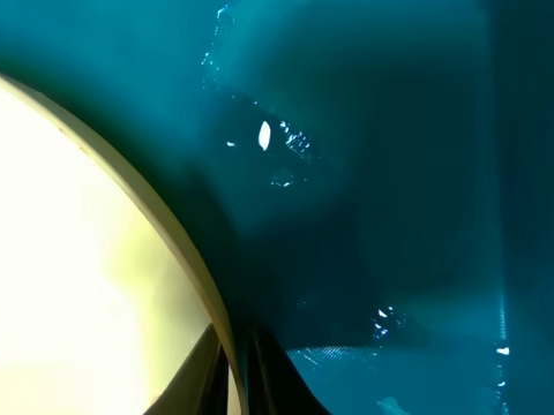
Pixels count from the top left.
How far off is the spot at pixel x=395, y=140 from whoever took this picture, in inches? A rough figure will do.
About 3 inches from the camera.
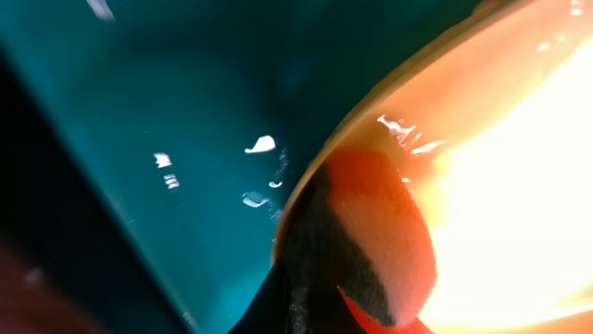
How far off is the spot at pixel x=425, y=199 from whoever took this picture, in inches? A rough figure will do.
About 5 inches from the camera.
